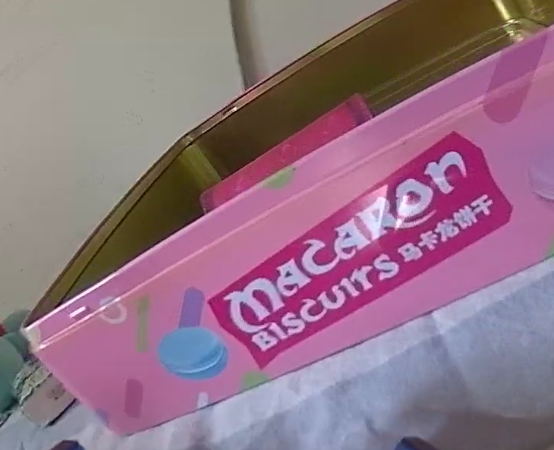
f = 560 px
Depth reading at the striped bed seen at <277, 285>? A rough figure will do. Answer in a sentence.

I can't spot any striped bed.

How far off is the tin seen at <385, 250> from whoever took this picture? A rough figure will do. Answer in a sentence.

The depth is 18 cm.

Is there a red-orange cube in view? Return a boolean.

False

